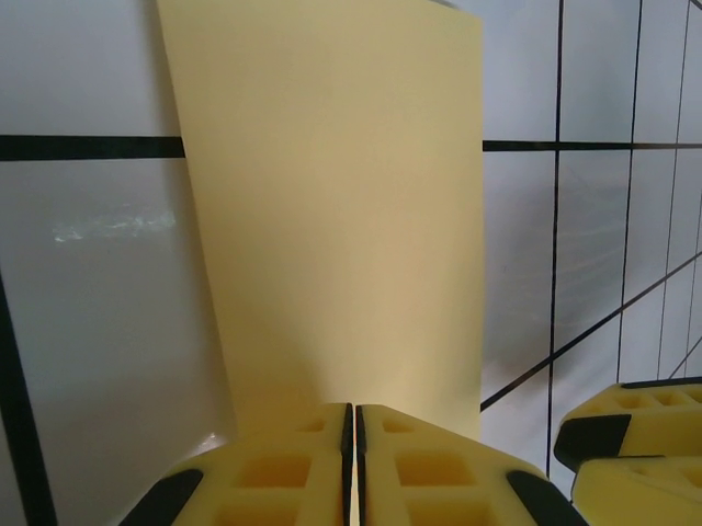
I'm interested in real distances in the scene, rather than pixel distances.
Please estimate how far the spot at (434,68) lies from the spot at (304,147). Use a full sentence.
The spot at (434,68) and the spot at (304,147) sit about 0.056 m from each other.
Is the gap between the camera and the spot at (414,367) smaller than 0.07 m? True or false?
false
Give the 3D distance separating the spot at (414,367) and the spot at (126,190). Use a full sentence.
A straight line from the spot at (414,367) to the spot at (126,190) would be 0.098 m long.
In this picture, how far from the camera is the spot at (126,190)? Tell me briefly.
The scene depth at the spot at (126,190) is 0.079 m.
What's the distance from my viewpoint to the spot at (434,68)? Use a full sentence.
The spot at (434,68) has a depth from the camera of 0.131 m.
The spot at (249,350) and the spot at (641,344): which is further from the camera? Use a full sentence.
Given the spot at (249,350) and the spot at (641,344), the farther one from the lens is the spot at (641,344).
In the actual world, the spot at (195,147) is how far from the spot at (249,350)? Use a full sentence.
Measured in 3D, the distance from the spot at (195,147) to the spot at (249,350) is 0.046 m.
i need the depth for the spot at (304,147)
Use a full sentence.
The distance between the lens and the spot at (304,147) is 0.103 m.
